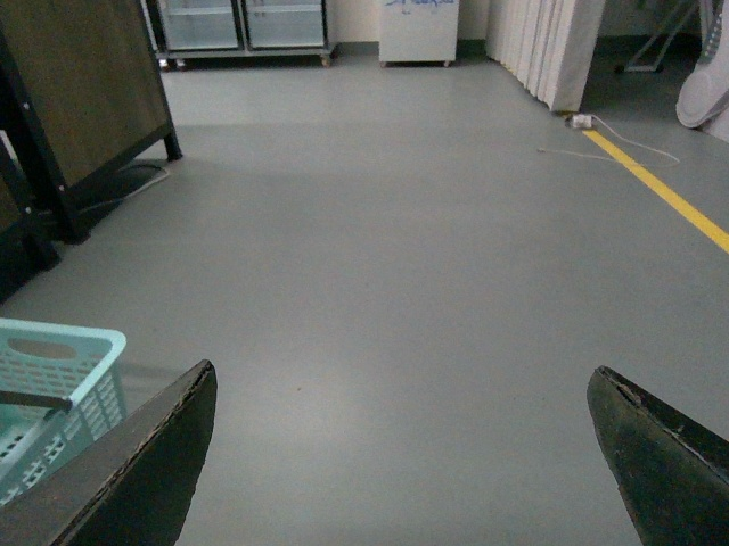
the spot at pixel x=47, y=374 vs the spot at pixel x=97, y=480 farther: spot at pixel x=47, y=374
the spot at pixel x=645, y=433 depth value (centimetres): 8
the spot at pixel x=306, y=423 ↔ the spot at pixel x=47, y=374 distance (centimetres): 40
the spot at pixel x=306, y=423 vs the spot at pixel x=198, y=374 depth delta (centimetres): 64
